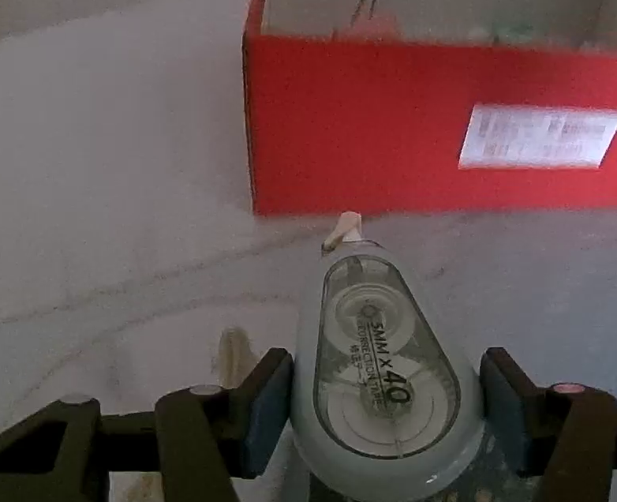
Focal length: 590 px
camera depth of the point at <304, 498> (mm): 206
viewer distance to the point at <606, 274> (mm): 272
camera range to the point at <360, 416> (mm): 129
